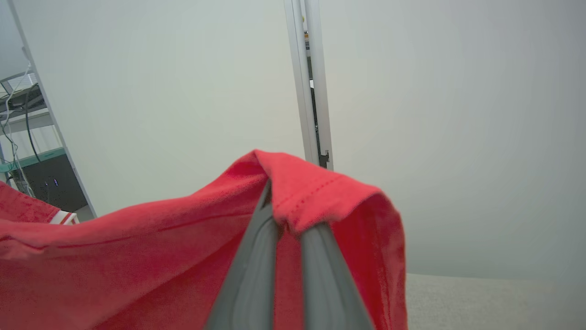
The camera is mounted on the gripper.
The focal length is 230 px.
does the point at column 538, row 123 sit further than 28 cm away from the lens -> Yep.
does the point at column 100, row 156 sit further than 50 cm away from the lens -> Yep.
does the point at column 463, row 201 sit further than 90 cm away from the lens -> Nope.
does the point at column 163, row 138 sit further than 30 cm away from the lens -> Yep.
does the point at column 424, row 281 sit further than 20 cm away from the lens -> Yep.
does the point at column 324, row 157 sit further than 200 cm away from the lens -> Nope.
